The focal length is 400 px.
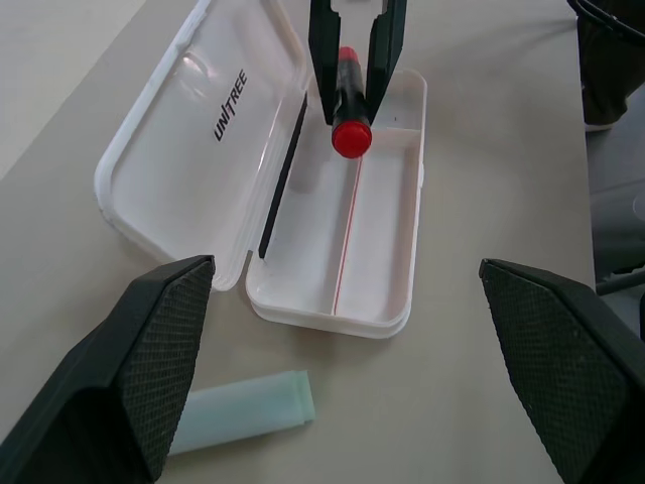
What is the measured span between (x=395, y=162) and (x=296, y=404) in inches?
6.02

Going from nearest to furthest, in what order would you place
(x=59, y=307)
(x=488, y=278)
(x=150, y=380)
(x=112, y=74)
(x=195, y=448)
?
(x=150, y=380) < (x=488, y=278) < (x=195, y=448) < (x=59, y=307) < (x=112, y=74)

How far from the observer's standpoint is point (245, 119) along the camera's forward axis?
229mm

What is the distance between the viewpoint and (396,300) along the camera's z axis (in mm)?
202

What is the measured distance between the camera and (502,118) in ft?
0.870

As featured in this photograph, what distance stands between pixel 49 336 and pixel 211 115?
156 mm

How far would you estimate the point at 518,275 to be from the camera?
8.6 cm

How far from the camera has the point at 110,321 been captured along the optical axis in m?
0.066

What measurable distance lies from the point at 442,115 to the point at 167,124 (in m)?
0.182

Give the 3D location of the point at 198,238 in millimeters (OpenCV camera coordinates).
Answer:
(-58, -2, 187)

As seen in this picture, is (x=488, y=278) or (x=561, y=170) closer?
(x=488, y=278)

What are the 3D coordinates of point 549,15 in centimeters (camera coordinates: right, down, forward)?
(18.5, -18.4, 31.7)

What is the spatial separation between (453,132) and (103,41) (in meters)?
0.330

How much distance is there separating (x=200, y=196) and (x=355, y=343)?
10.5cm

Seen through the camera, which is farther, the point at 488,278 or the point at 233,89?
the point at 233,89

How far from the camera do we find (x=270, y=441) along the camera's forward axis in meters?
0.183

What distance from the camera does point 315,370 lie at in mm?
196

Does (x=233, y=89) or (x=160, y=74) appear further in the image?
(x=233, y=89)

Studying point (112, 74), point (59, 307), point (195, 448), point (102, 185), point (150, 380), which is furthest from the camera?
point (112, 74)

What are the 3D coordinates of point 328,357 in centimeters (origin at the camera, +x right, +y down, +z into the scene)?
(0.3, 5.7, 19.9)

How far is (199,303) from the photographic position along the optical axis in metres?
0.093

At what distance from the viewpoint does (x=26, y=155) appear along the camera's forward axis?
30.5 cm

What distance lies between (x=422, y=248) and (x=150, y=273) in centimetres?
16.8
